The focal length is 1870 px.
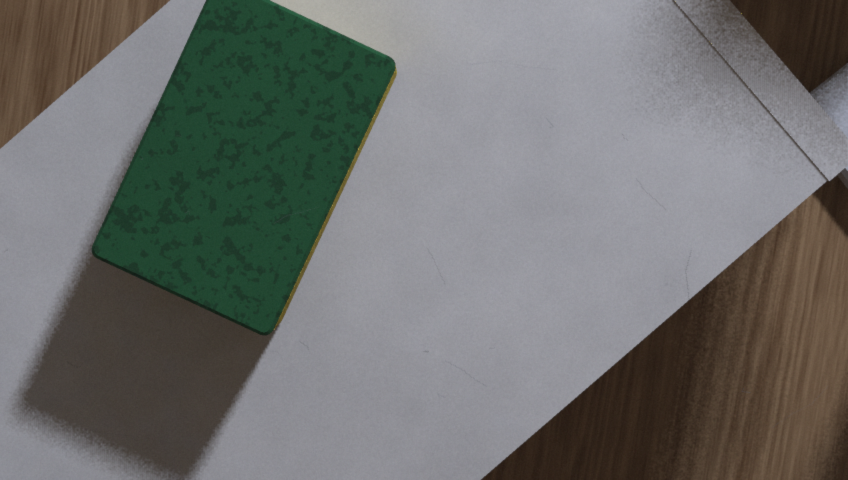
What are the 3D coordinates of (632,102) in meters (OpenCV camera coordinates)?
(0.063, -0.041, 0.562)

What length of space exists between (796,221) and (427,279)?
0.794 feet

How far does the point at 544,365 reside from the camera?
22.25 inches

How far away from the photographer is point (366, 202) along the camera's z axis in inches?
22.17

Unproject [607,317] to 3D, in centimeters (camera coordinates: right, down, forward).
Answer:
(5.6, 2.3, 56.5)

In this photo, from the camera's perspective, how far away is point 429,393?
56.5cm

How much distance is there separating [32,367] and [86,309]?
0.95 inches

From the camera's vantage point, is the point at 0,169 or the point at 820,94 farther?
the point at 820,94

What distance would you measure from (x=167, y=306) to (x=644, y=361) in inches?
10.06

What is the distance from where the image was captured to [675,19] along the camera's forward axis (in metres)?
0.562

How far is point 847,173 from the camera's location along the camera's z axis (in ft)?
2.423

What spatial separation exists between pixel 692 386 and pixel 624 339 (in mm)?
199

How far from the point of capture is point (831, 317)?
755 mm

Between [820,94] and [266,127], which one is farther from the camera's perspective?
[820,94]

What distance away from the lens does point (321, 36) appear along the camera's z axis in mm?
522

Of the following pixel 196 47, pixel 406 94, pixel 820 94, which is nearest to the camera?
pixel 196 47

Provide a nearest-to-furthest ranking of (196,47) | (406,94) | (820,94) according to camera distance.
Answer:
(196,47)
(406,94)
(820,94)

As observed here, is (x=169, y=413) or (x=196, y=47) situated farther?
(x=169, y=413)

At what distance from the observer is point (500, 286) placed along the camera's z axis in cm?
56.4

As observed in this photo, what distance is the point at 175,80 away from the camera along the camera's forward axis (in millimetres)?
522

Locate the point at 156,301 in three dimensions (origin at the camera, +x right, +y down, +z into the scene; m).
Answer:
(-0.081, 0.019, 0.564)

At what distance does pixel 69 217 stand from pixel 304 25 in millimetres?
100

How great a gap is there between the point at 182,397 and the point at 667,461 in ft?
0.856
